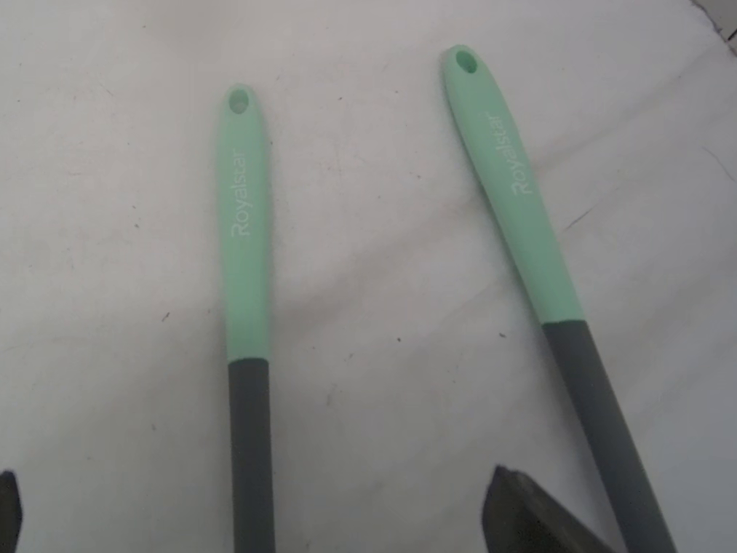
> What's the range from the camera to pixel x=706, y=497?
16.3 cm
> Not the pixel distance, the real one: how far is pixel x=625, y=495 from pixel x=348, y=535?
7.2 cm
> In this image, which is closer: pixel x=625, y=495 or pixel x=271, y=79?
Pixel x=625, y=495
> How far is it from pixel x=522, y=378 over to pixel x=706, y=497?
5.0 cm
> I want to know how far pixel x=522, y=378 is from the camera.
16.7 cm
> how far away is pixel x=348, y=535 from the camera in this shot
14.2 cm
